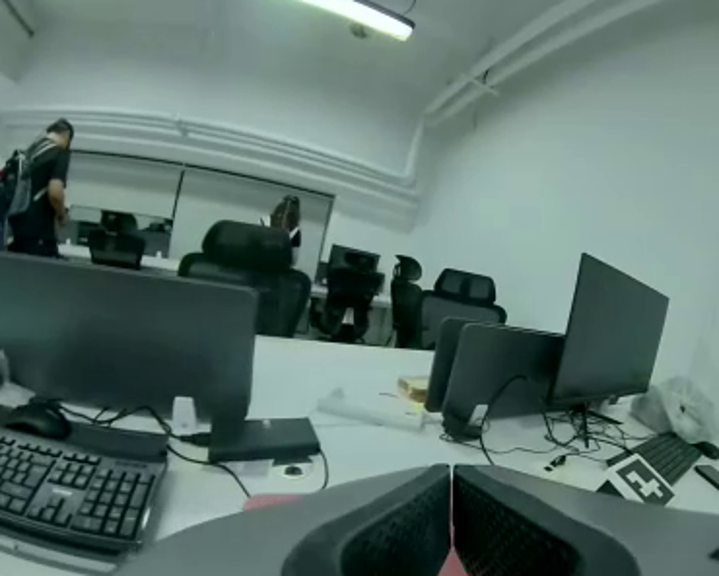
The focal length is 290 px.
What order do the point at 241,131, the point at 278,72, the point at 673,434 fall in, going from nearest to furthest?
the point at 673,434 → the point at 241,131 → the point at 278,72

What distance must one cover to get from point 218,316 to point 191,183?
11.686 ft

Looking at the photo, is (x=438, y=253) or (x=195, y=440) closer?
(x=195, y=440)

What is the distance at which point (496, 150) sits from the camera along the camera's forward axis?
228.3cm

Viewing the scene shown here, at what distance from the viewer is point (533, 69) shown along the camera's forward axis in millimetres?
1964

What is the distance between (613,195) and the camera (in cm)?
115.2

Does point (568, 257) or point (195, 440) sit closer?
point (195, 440)

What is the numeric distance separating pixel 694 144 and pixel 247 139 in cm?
338.3

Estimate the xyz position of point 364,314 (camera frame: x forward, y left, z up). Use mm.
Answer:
(2903, -42, -255)

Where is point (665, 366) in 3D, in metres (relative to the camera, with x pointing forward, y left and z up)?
(0.750, -1.234, -0.306)

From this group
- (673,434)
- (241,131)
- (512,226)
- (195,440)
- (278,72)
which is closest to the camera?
(195,440)

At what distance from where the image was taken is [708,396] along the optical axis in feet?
1.777

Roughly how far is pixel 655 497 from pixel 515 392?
1.785 ft

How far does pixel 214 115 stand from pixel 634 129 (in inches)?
142.95

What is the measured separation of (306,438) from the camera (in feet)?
1.584

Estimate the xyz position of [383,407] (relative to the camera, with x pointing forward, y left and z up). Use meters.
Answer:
(0.621, -0.045, -0.264)

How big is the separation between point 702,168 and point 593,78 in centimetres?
108.9

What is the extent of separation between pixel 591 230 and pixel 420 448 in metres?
1.506

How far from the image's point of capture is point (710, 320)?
0.600m

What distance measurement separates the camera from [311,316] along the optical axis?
3050 mm

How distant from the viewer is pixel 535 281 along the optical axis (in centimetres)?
162.4

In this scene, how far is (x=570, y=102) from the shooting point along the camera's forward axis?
152.3 cm

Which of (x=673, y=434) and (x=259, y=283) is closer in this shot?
(x=673, y=434)
